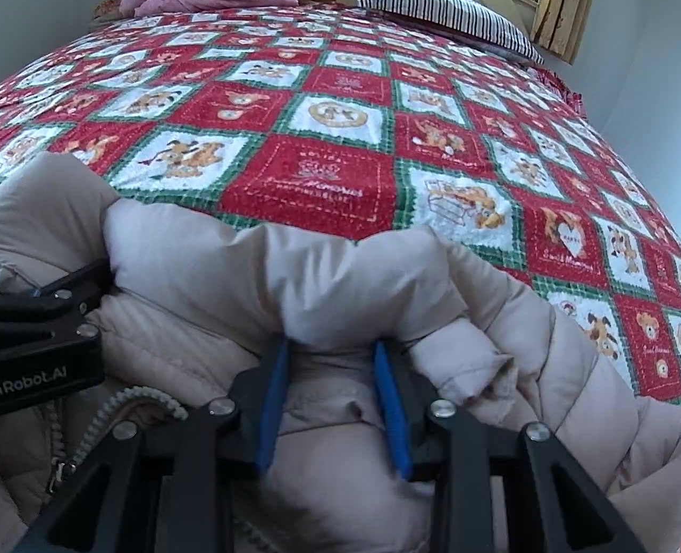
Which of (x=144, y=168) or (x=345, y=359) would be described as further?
(x=144, y=168)

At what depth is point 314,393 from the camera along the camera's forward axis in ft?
0.341

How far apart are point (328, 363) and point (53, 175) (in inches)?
5.91

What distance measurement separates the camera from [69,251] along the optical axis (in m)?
0.107

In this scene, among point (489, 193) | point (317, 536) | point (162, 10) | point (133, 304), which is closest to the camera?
point (317, 536)

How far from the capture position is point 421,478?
0.216 ft

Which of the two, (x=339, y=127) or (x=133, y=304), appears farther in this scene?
(x=339, y=127)

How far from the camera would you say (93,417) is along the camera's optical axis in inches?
3.09

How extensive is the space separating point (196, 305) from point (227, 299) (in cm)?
1.2

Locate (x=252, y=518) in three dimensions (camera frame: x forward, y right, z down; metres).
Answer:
(0.074, -0.025, 0.071)

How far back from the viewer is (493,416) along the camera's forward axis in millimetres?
90

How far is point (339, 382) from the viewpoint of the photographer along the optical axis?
108 mm

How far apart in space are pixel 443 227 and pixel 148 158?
19.2 cm

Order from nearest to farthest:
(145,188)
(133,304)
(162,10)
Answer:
(133,304) < (145,188) < (162,10)

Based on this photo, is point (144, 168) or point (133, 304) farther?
point (144, 168)

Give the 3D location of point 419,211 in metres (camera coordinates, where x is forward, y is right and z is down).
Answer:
(0.178, 0.045, -0.037)

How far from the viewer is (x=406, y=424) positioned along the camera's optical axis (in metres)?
0.074

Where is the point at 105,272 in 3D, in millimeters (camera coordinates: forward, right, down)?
(114, -101, -1)

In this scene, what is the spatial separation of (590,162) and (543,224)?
1.013 feet

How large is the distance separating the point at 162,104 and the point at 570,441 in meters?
0.358

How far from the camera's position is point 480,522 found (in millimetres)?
42

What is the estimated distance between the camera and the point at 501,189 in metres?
0.218

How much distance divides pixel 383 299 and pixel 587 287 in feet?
0.570
